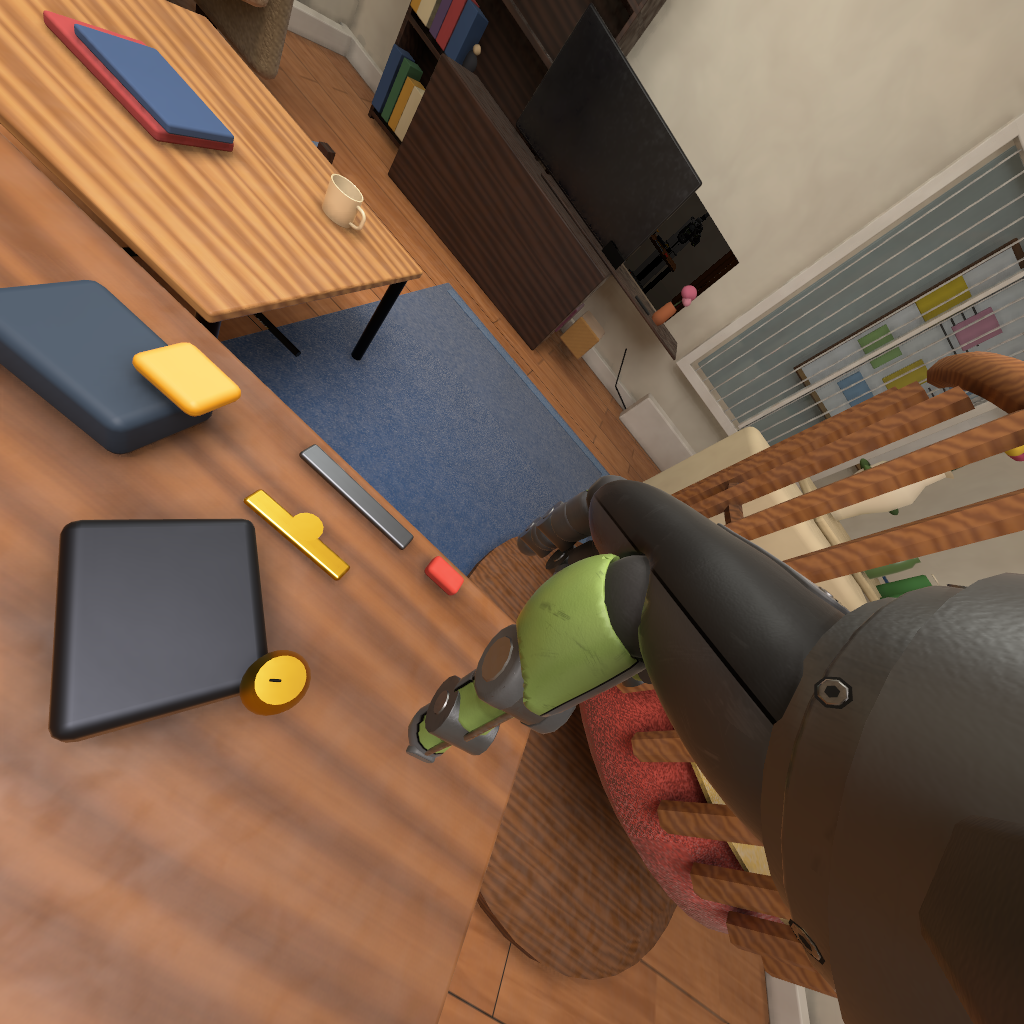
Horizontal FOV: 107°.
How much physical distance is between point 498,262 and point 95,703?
2.934 meters

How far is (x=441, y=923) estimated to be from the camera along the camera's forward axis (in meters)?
0.333

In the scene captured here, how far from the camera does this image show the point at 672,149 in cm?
221.0

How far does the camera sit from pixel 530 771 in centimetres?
123.1

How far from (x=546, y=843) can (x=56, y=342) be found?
1.517 metres

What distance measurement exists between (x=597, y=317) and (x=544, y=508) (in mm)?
2209

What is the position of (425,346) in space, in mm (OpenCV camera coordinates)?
(-447, -855, 1946)

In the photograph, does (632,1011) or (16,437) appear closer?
(16,437)

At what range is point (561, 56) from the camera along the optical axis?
84.77 inches

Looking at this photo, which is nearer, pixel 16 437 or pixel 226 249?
pixel 16 437

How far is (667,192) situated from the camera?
232.3 centimetres

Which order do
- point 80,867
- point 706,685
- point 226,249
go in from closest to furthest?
1. point 706,685
2. point 80,867
3. point 226,249

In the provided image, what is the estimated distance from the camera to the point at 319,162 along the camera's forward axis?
1192mm

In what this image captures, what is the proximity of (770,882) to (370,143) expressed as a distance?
3.890 meters

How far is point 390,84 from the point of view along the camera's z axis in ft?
8.183

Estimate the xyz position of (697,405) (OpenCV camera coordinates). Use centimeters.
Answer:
(170.1, -97.6, 345.3)

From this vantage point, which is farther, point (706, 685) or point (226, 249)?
point (226, 249)

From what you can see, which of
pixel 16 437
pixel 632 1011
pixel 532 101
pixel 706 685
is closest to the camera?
pixel 706 685

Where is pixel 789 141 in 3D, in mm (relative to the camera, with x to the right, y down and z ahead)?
(1749, -2336, 2375)

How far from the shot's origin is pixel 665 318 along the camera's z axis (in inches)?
106.08

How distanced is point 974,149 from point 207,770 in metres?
3.895

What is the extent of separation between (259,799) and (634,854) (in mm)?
1616

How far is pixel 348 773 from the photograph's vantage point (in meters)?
0.334
